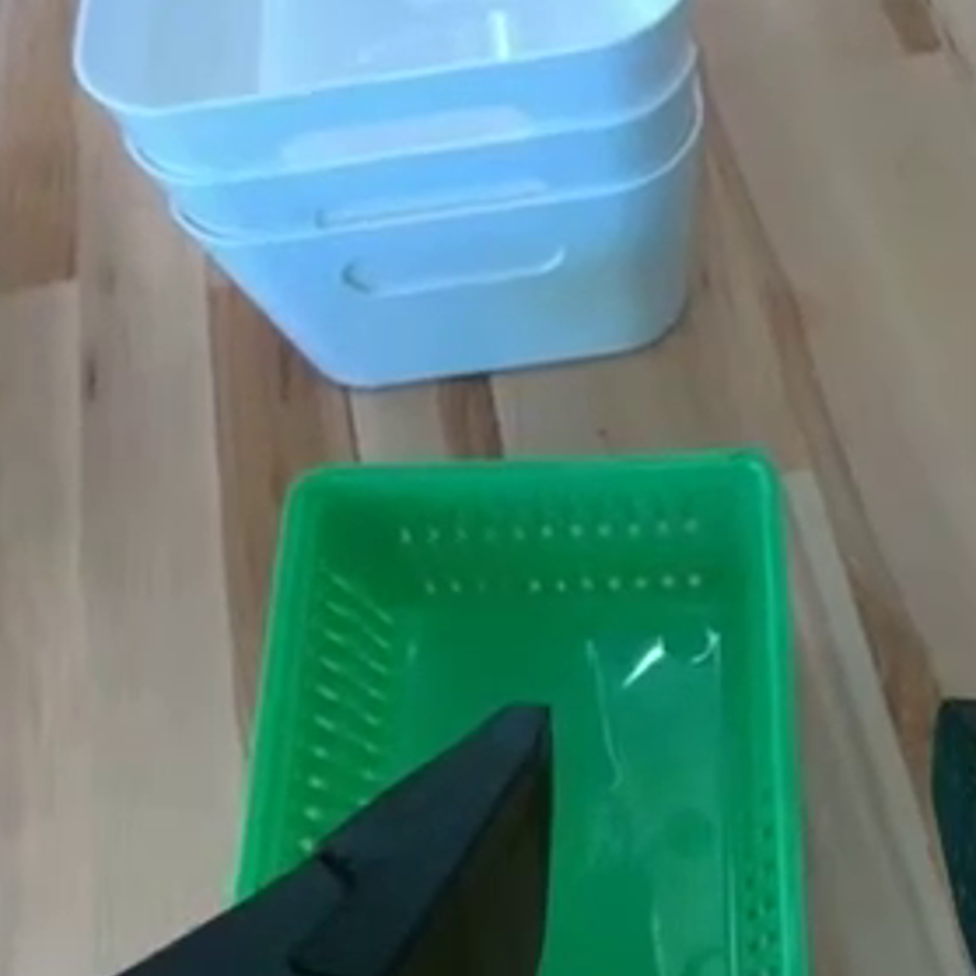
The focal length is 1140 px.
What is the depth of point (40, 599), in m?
0.334
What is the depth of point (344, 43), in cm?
37.6
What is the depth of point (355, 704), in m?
0.275
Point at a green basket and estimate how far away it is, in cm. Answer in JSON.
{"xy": [564, 585], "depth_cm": 30.0}
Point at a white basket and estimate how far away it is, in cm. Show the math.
Location: (526, 285)
Endpoints: (271, 314), (689, 214)
Size in the image = sqrt((689 - 271)**2 + (314 - 214)**2) = 430 px
Physical size ~ 11.7 cm
Depth = focal length * physical size / size in the image = 1140 * 11.7 / 430 = 31.0 cm
